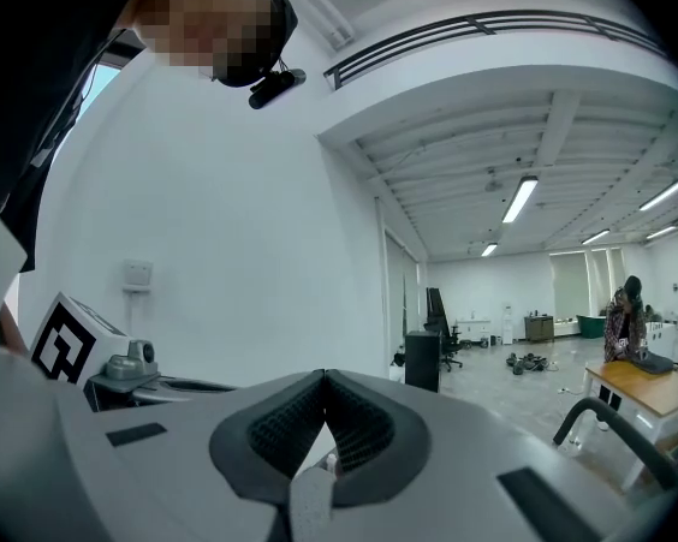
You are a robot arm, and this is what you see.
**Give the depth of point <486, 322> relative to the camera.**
about 4.32 m

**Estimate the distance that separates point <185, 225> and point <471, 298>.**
about 6.05 m

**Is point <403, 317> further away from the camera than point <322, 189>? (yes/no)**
yes

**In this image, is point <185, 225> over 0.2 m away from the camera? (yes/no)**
yes

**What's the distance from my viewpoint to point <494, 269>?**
about 4.40 m

